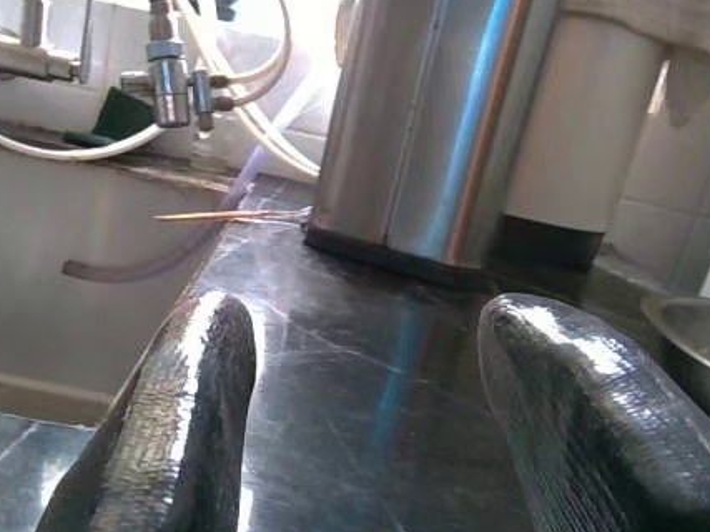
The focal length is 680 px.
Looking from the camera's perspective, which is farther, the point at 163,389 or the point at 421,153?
the point at 421,153

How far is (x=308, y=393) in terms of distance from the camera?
0.214 metres

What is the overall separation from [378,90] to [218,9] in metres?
0.306

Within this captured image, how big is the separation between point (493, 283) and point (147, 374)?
34.5cm

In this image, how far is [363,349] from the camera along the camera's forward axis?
0.857ft

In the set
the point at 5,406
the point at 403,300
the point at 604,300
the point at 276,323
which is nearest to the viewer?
the point at 276,323

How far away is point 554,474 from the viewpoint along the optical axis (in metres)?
0.078

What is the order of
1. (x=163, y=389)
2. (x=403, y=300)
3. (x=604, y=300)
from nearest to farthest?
(x=163, y=389) < (x=403, y=300) < (x=604, y=300)

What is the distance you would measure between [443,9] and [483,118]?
61 millimetres

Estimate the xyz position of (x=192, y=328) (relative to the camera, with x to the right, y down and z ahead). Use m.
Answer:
(-0.021, 0.008, 0.082)

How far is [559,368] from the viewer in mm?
79

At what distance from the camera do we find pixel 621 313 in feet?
1.343

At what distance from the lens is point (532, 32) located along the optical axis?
1.162 ft

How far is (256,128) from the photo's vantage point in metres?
0.523

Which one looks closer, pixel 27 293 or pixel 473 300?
pixel 473 300

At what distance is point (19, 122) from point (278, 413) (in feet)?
1.707

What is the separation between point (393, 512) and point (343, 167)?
0.255 m

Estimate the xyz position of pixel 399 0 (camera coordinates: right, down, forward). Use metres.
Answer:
(0.024, -0.143, 0.360)

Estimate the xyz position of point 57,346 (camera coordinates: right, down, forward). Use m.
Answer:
(-0.276, 0.075, 0.588)

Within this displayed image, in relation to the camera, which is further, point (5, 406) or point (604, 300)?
point (5, 406)

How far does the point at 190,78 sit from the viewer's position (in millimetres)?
426

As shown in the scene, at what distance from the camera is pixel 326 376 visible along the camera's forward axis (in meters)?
0.229

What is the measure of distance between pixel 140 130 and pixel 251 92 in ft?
0.604
